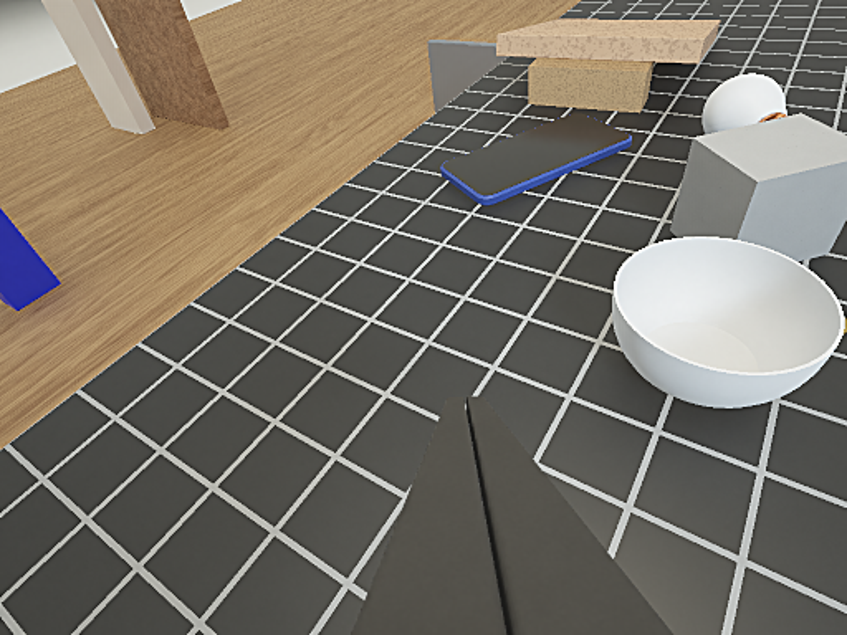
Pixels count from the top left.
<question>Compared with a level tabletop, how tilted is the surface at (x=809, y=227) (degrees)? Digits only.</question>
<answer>90</answer>
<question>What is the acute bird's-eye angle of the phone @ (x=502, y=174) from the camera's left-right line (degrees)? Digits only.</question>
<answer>29</answer>
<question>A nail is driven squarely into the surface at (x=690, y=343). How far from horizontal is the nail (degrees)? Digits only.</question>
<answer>90</answer>
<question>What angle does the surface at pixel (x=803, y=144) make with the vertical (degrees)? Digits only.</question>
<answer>90</answer>
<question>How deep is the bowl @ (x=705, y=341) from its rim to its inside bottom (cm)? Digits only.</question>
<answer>4</answer>
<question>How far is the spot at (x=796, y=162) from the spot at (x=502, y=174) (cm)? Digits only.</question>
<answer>19</answer>
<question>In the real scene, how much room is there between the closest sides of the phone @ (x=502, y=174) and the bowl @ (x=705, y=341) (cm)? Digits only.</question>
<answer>14</answer>
